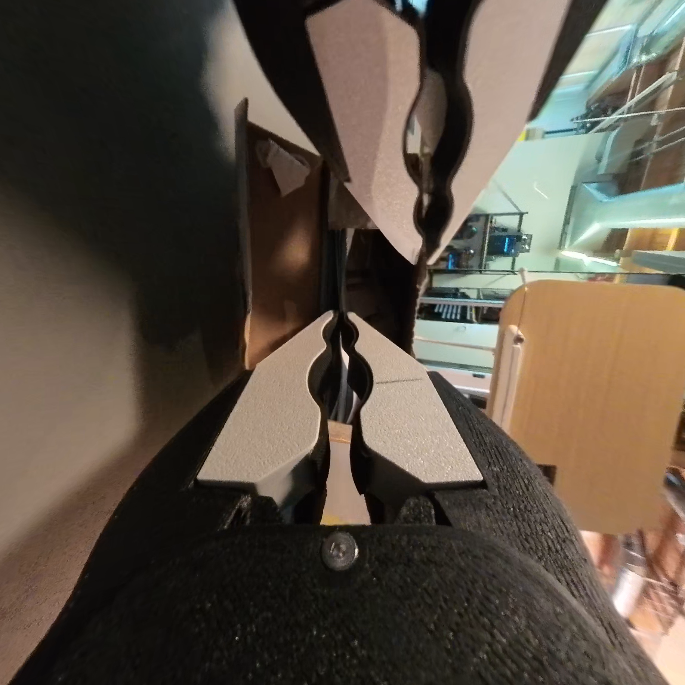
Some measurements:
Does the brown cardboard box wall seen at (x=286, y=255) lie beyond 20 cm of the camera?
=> No.
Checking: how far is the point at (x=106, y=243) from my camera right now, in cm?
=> 8.7 cm.
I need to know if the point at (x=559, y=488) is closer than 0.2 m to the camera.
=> No.
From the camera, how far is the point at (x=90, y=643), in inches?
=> 1.6 in.
